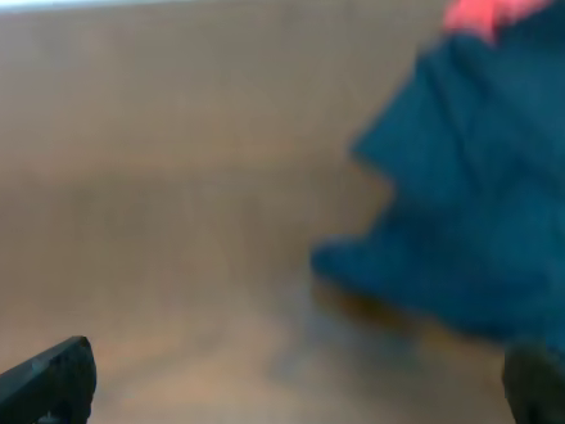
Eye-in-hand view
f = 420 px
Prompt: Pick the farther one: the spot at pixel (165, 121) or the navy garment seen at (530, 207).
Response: The spot at pixel (165, 121).

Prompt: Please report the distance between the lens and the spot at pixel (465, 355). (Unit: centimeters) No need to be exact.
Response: Approx. 31 centimeters.

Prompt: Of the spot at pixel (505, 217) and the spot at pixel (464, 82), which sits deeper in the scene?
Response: The spot at pixel (464, 82).

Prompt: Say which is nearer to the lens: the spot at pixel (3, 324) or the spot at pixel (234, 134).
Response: The spot at pixel (3, 324).

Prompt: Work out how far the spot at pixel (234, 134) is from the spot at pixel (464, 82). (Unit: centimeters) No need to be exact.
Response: Approx. 24 centimeters.

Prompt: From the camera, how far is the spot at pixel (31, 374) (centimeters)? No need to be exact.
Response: Approx. 8 centimeters.

